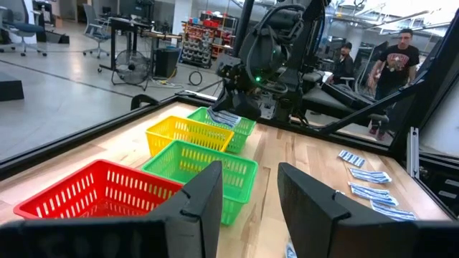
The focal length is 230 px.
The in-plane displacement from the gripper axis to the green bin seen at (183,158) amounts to 4 inches to the left and 5 inches down.
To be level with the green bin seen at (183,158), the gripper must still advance 11 inches.
